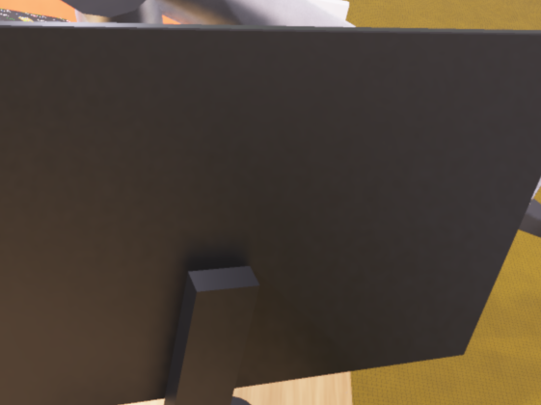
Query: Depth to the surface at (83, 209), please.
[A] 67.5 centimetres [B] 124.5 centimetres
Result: A
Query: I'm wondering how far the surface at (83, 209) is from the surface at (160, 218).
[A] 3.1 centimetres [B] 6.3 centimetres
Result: B
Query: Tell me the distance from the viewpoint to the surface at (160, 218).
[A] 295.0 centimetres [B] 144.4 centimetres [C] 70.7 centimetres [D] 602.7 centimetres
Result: C
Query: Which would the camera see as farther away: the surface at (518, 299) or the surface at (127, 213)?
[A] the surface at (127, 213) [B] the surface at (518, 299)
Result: B
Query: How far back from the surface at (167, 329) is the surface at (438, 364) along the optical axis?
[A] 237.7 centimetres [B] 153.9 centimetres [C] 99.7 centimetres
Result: B
